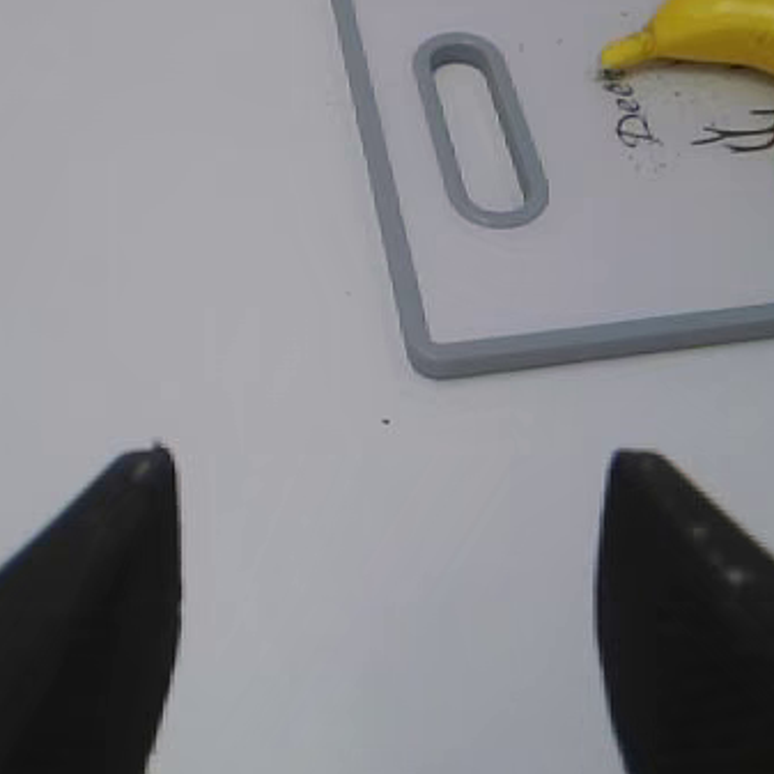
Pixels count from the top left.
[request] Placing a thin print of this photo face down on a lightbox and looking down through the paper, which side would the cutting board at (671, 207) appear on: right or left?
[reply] Left.
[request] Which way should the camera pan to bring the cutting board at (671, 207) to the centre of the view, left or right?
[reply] Right.
